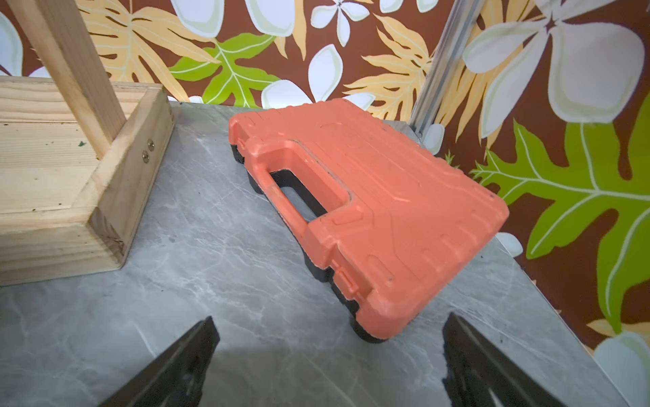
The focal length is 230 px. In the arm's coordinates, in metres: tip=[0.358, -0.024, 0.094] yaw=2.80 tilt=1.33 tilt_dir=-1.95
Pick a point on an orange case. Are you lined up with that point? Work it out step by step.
Orange case: at (409, 221)
Where the gripper would land if lowered vertically: (314, 390)
Offset right in the picture ≈ 0.068 m
Offset up in the picture ≈ 0.093 m
Picture right, in the arm's axes = (cos(yaw), sin(yaw)) = (cos(2.80), sin(2.80)) = (-0.942, 0.335)
Picture up, in the arm's axes = (-sin(yaw), cos(yaw)) = (-0.335, -0.942)
Move = offset right × picture right + offset up × picture up = 0.068 × (-0.942, 0.335) + 0.093 × (-0.335, -0.942) = (-0.095, -0.065) m
Goal = tip + move = (0.358, -0.024) + (-0.095, -0.065) = (0.263, -0.089) m
Length of the move = √((-0.095)² + (-0.065)²) = 0.115 m
Lined up (within 0.02 m)? 0.115 ≥ 0.02, so no
